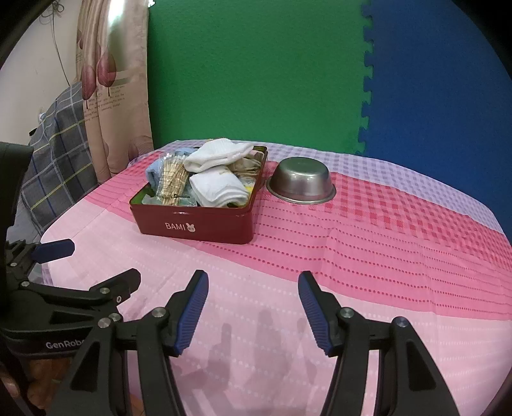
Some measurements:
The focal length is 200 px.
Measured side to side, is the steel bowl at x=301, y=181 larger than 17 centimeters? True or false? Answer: false
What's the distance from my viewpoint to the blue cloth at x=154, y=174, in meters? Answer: The blue cloth at x=154, y=174 sits about 0.269 meters away.
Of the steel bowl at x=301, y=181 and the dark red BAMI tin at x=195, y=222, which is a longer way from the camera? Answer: The steel bowl, it's more distant.
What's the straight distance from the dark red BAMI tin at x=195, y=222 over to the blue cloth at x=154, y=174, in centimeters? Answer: 12.0 centimeters or so.
